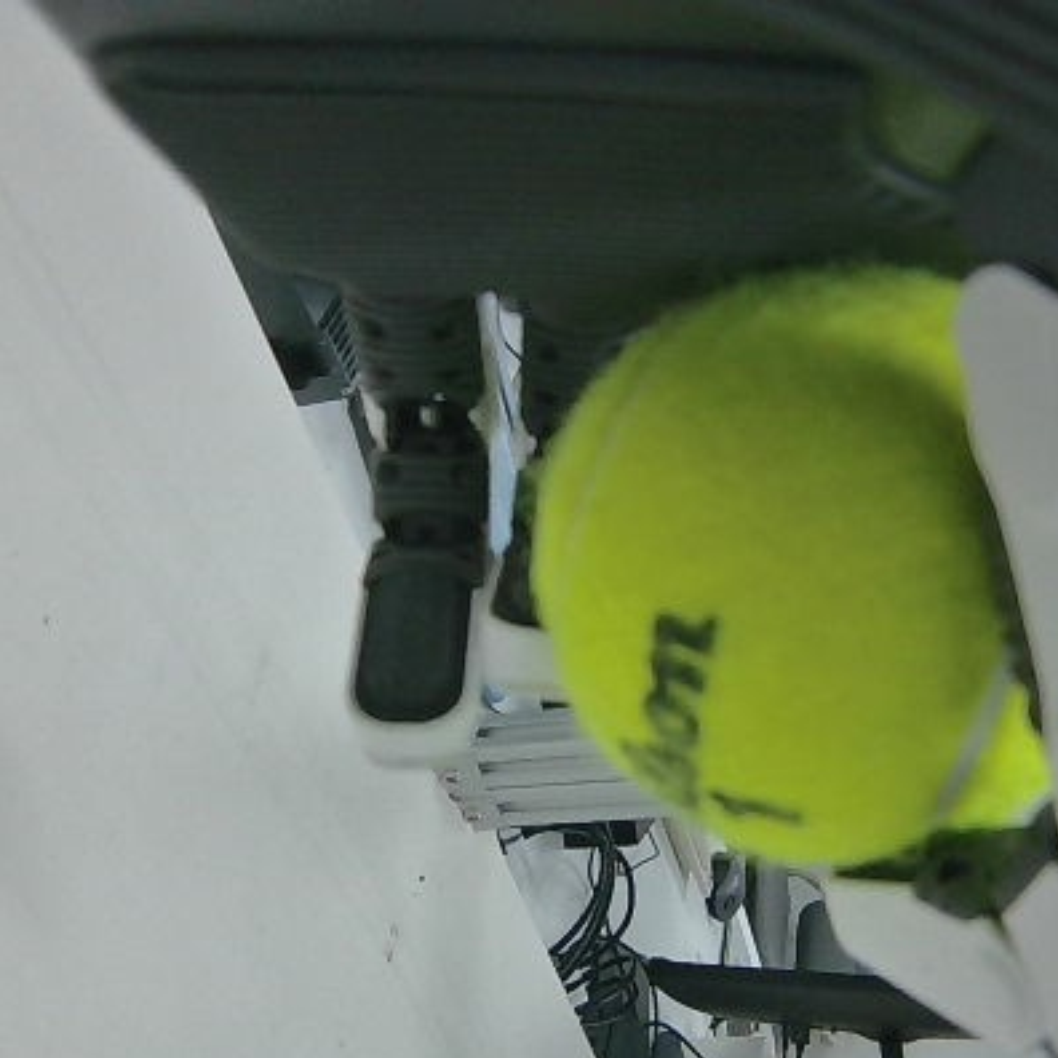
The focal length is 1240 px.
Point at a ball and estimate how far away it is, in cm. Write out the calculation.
Pixel: (765, 554)
Edges: (718, 294), (825, 864)
Span in pixels = √((825 - 718)² + (864 - 294)²) = 580 px
Actual span ≈ 5.2 cm
Depth = focal length × actual span / span in pixels = 1240 × 5.2 / 580 = 11.1 cm
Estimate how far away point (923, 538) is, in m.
0.101
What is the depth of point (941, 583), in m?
0.101
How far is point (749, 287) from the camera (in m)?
0.104
